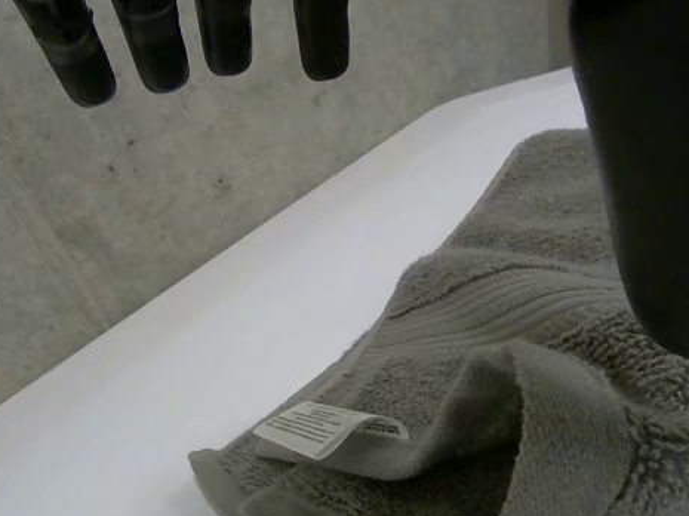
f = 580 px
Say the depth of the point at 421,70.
approx. 97.5 cm
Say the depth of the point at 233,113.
approx. 75.4 cm
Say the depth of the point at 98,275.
approx. 64.7 cm
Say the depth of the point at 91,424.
approx. 42.9 cm
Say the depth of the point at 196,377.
approx. 41.6 cm
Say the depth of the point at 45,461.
approx. 41.0 cm
